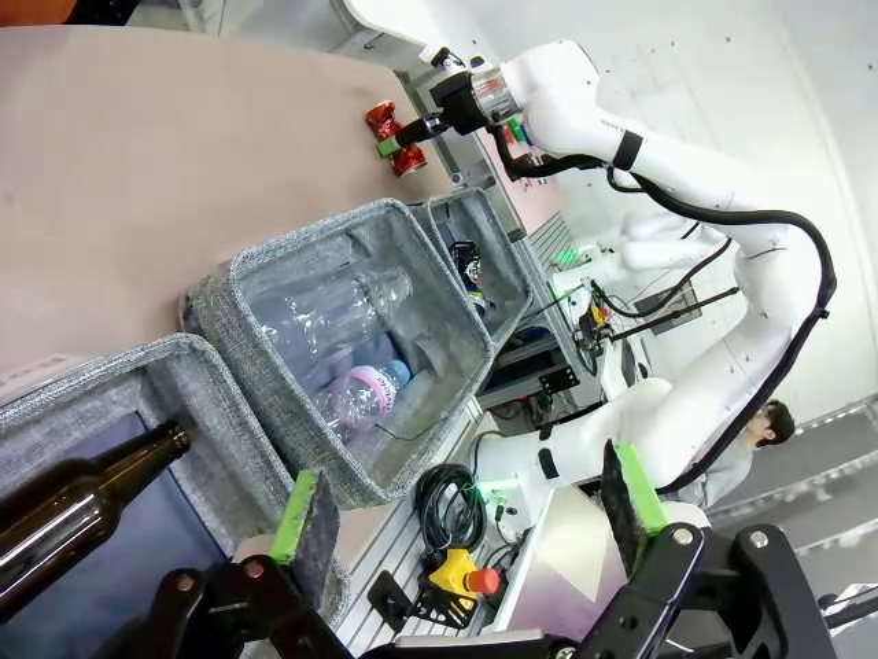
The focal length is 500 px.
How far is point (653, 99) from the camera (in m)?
2.713
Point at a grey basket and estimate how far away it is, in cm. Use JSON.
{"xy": [443, 342], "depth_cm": 60.2}
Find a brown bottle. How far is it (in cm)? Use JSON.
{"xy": [65, 511], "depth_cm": 20.3}
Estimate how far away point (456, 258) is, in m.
0.776
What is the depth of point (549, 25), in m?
2.724
